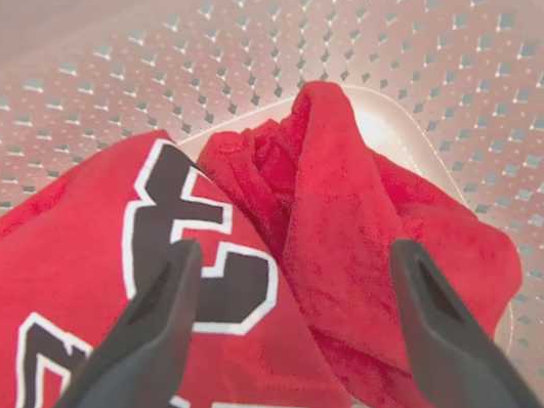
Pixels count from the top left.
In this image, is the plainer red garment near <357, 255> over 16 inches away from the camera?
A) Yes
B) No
B

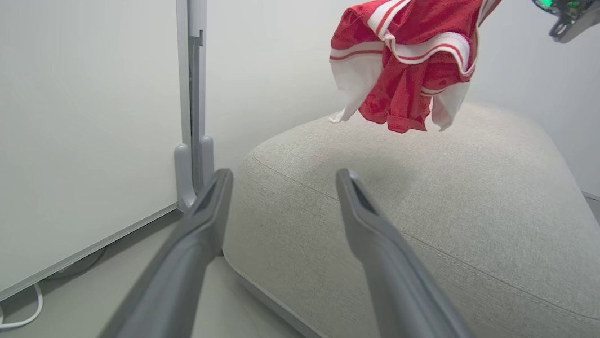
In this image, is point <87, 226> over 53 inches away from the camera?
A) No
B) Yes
A

